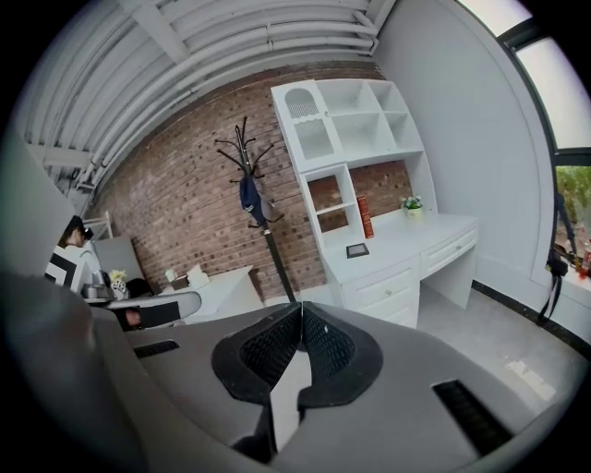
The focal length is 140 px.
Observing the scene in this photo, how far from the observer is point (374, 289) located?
0.517 m

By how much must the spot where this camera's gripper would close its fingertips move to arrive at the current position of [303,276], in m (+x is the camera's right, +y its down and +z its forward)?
(0.027, 0.309, 1.099)

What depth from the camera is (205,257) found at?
1.139 m

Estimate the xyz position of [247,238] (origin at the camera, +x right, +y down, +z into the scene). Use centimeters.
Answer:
(-44.8, 2.4, 112.7)

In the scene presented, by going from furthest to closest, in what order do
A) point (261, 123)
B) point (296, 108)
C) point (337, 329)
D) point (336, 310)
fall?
point (261, 123)
point (296, 108)
point (336, 310)
point (337, 329)

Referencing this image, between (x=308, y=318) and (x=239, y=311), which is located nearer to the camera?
(x=308, y=318)

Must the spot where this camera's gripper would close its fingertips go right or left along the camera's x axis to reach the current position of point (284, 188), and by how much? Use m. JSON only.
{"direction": "left", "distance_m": 0.122}

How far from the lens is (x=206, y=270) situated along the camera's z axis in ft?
3.809

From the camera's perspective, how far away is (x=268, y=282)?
120.3 cm

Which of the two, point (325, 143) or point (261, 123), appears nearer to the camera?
point (325, 143)

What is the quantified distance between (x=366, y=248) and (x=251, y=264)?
3.053 ft

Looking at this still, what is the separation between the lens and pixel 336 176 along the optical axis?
0.973 m

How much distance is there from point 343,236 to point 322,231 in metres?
0.197

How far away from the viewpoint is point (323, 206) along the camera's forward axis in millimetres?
1107

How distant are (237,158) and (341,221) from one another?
3.310ft

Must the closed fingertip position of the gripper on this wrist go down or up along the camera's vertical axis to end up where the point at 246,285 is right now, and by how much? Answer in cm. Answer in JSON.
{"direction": "down", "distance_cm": 31.2}

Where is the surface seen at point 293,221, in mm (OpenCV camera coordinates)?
(-64, -120, 1116)

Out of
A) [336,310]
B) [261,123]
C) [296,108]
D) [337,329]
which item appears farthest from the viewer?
[261,123]

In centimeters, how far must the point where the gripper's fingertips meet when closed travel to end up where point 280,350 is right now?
4.0

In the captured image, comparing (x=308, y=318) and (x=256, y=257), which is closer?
(x=308, y=318)

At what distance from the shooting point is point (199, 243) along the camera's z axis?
111.4cm

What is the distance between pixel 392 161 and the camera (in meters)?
1.047

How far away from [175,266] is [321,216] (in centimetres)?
155.2

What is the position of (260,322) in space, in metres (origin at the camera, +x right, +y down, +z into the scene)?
(-0.023, 0.050, 0.070)

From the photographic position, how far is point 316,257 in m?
1.176

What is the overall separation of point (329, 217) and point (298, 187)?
0.349 meters

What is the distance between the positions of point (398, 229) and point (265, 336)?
3.338ft
